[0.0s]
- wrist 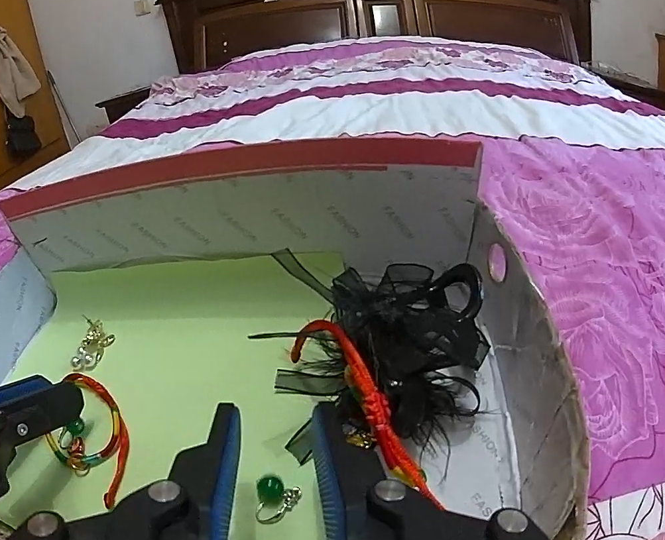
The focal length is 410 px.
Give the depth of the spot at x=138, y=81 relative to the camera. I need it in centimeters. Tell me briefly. The spot at x=138, y=81 sits about 184.8 cm away.
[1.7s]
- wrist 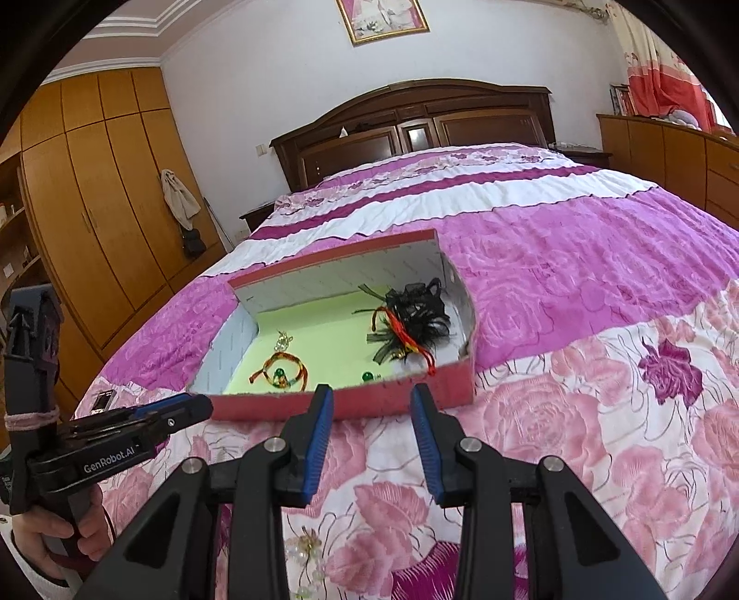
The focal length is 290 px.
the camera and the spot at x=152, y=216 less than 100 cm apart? No.
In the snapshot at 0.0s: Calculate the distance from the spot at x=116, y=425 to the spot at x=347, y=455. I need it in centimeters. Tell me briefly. About 11.8 cm.
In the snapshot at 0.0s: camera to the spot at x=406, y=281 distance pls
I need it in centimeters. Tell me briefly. Roughly 16.2 cm from the viewpoint.
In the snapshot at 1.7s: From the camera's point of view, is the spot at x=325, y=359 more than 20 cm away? Yes.
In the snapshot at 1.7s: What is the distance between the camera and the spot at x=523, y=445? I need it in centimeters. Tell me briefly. It's about 15.6 cm away.
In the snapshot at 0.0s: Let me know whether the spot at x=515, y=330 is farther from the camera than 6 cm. Yes.
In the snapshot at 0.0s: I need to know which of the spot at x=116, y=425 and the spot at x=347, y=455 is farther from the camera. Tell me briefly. The farther one is the spot at x=116, y=425.
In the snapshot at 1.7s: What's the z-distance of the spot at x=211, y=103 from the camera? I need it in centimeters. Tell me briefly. Estimated at 154.1 cm.
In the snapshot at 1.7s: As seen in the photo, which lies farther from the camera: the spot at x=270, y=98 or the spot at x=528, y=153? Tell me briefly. The spot at x=270, y=98 sits farther back.
